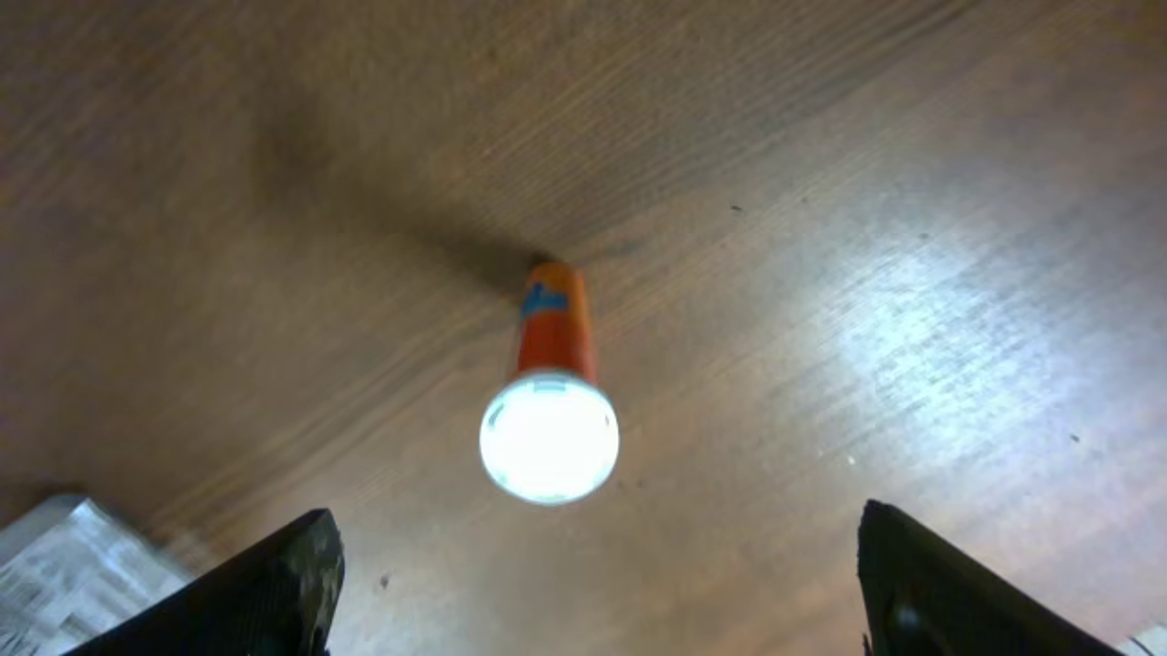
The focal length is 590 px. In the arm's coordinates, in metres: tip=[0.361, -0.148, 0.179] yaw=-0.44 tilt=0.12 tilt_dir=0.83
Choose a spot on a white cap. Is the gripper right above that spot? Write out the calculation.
White cap: at (549, 438)
Spot straight below the gripper: (571, 400)
Gap right in the picture ≈ -0.005 m
Gap up in the picture ≈ -0.010 m
Picture right, in the arm's axes = (cos(yaw), sin(yaw)) = (cos(-0.44), sin(-0.44)) = (0.905, -0.426)
Picture up, in the arm's axes = (-sin(yaw), cos(yaw)) = (0.426, 0.905)
Move = gap right × picture right + gap up × picture up = -0.005 × (0.905, -0.426) + (-0.010) × (0.426, 0.905) = (-0.009, -0.007) m
Target = tip + move = (0.361, -0.148) + (-0.009, -0.007) = (0.352, -0.155) m
Distance to move = √((-0.009)² + (-0.007)²) = 0.011 m
Lined up (within 0.02 m)? 0.011 < 0.02, so yes
